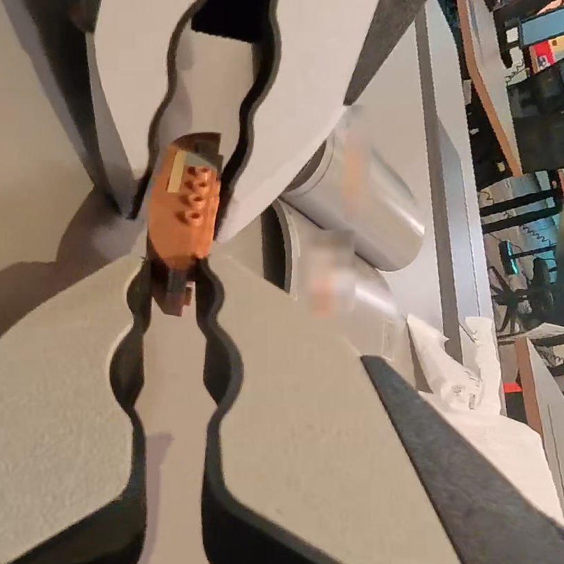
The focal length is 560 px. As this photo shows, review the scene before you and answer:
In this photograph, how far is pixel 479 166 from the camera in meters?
3.03

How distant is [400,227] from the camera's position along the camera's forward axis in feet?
1.10

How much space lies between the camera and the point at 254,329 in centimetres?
10.3

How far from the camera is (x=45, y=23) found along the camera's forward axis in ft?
0.55

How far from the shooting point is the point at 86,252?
0.16 metres

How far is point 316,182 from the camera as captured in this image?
0.860ft

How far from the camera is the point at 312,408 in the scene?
87mm

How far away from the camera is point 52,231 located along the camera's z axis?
0.15 meters
